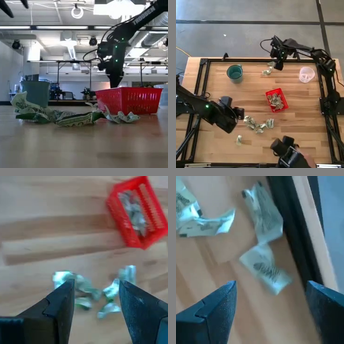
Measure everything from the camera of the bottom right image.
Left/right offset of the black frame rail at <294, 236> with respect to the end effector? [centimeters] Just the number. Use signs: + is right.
+2.8
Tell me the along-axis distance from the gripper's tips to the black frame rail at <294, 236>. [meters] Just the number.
0.071
